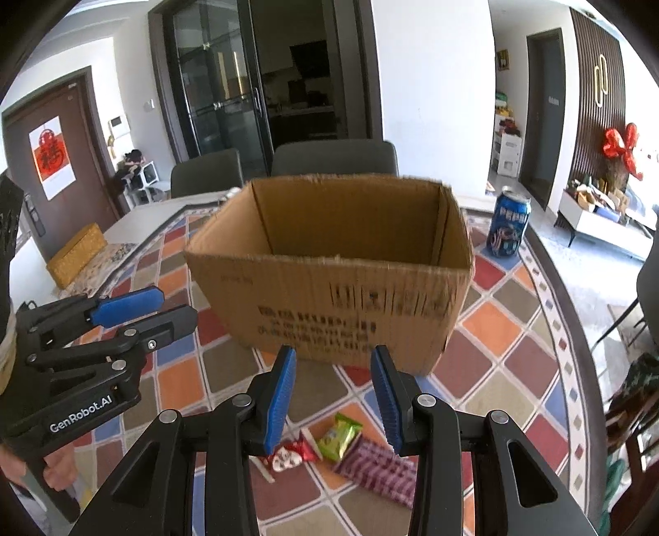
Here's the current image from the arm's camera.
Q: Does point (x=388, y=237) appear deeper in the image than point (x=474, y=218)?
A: No
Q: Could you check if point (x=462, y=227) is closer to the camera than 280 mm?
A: Yes
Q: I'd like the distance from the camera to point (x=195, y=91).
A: Approx. 1243 mm
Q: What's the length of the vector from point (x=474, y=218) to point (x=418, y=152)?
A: Approx. 916 mm
